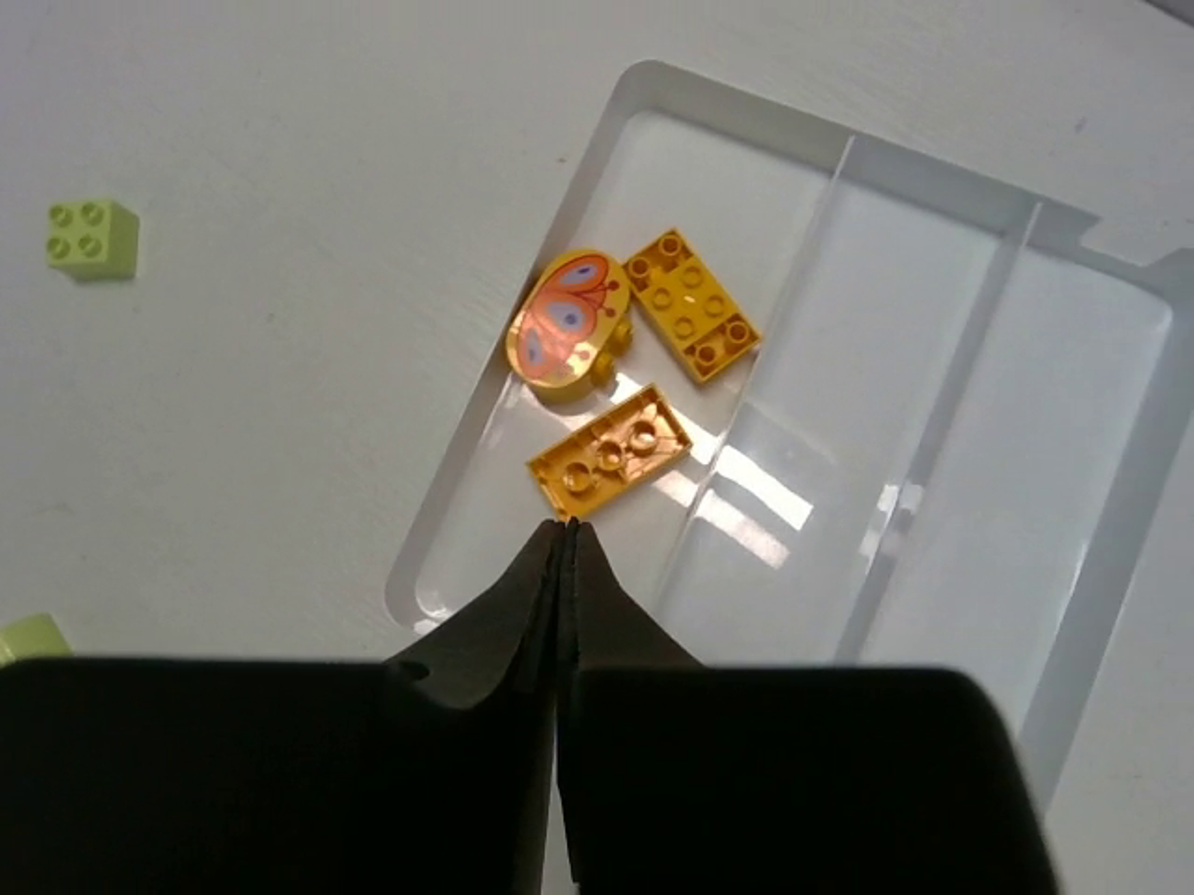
- Would a coin placed midway between the translucent orange lego at (637, 437) and the square green lego at (94, 232) be on the right of the square green lego at (94, 232) in the photo?
- Yes
- In standard image coordinates, is the x value of the square green lego at (94, 232) less than half the image width?
- Yes
- Compared with the square green lego at (94, 232), does the translucent orange lego at (637, 437) have more room between it and the photo's top edge?
- Yes
